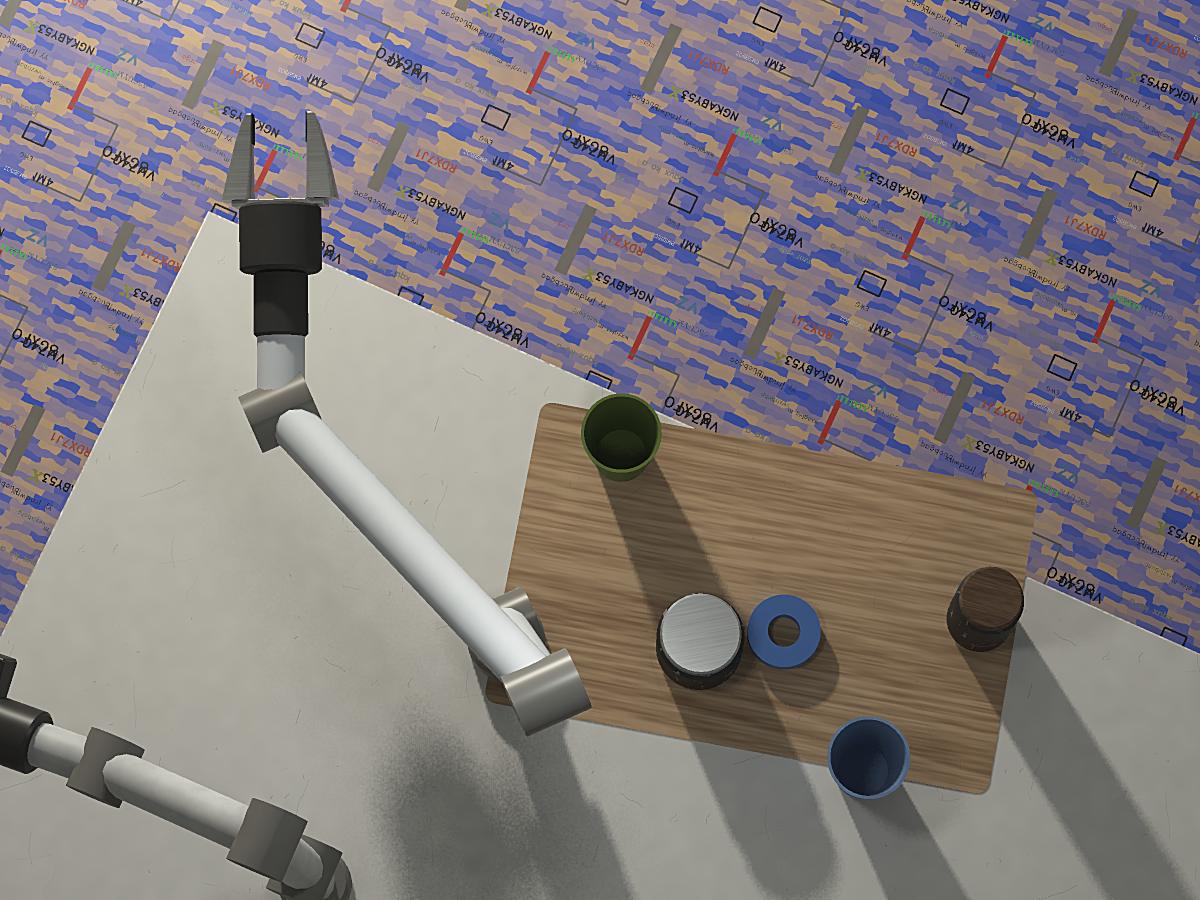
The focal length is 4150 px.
* **distance from the jar near column 699, row 641 to the spot at pixel column 306, row 216:** 0.56 metres.
* **Distance (the cup near column 868, row 757, the spot at pixel column 554, row 696):** 0.52 metres.
* **the jar near column 699, row 641 observed depth:** 3.99 metres.
* **the spot at pixel column 513, row 690 to the spot at pixel column 713, row 599 straight line:** 0.40 metres.
* **depth reading for the spot at pixel column 902, row 745:** 3.97 metres.
* **measured depth of the spot at pixel column 513, row 690:** 3.64 metres.
* **the cup near column 868, row 757 depth:** 4.06 metres.
* **the spot at pixel column 736, row 747 observed depth:** 4.07 metres.
